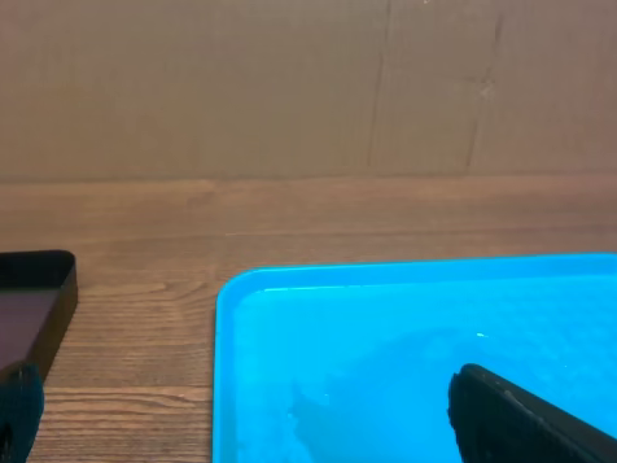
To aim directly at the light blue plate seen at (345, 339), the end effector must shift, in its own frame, down.
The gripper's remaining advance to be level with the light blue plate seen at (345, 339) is 19.0 cm.
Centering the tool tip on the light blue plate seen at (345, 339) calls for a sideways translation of 7.7 cm to the right.
